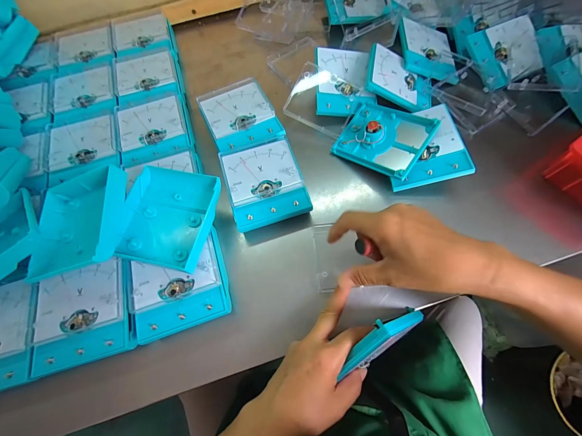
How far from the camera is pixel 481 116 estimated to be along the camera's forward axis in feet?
1.273

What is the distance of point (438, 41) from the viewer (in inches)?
17.21

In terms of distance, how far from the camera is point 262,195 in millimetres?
336

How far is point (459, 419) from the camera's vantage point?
39.3 cm

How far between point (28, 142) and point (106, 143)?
11.7 centimetres

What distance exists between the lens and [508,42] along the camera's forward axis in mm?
410

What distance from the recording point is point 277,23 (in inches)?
19.72

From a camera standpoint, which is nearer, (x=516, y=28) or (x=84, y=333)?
(x=84, y=333)

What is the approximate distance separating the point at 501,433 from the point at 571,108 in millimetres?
1051

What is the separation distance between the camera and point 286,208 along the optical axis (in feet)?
1.089

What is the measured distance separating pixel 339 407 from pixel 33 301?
346mm

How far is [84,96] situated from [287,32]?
1.219ft

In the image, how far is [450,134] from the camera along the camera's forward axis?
0.347m

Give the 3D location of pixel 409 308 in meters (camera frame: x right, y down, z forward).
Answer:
(0.139, 0.106, 0.305)

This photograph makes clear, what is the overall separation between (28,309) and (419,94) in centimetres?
58.3

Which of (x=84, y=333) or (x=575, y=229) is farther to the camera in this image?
(x=575, y=229)

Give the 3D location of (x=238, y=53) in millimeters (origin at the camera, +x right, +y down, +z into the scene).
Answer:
(-99, -312, 494)

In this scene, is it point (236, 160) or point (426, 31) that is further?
point (426, 31)

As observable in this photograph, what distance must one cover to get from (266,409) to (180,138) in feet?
1.169

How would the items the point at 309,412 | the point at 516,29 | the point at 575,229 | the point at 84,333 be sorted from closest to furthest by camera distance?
the point at 309,412
the point at 84,333
the point at 575,229
the point at 516,29

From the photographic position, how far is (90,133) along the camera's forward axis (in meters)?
0.389

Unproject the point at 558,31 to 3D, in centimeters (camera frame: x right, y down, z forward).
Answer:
(41.9, -29.2, 40.8)

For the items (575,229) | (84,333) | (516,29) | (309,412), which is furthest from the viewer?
(516,29)
